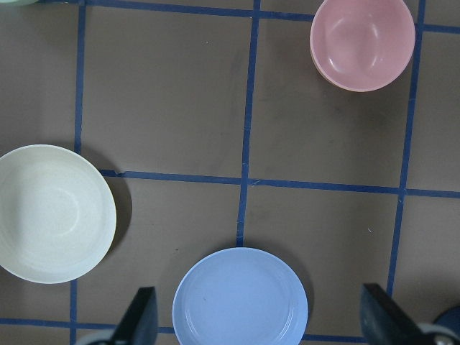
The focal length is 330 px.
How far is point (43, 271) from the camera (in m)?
0.491
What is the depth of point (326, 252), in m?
0.511
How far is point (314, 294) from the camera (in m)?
0.517
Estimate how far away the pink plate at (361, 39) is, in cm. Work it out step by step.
Actual size ≈ 13.4 cm
Edge pixels: (310, 45), (413, 45)
Size in the image = 413 - 310 = 103 px
Depth = focal length × actual size / size in the image = 330 × 13.4 / 103 = 42.9 cm
